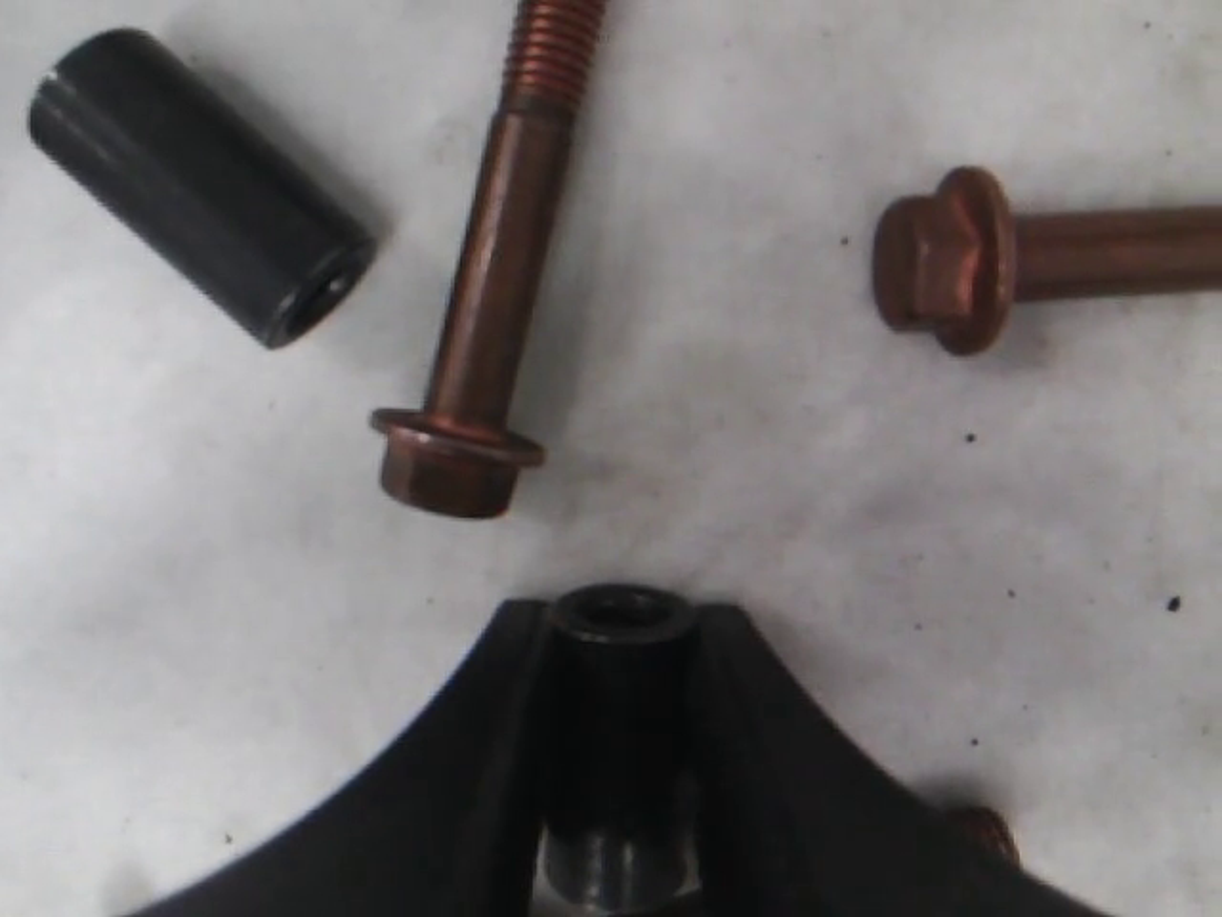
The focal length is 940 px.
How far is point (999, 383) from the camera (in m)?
0.115
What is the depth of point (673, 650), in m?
0.106
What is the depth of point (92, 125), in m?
0.099
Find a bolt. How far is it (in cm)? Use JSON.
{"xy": [455, 459], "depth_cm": 10.4}
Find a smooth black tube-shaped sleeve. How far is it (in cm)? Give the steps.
Pixel: (134, 125)
Edges: (147, 241), (249, 127)
Apparent size = sqrt((249 - 147)^2 + (241 - 127)^2) = 153 px
True size: about 1.6 cm
Depth = focal length * true size / apparent size = 940 * 1.6 / 153 = 9.8 cm
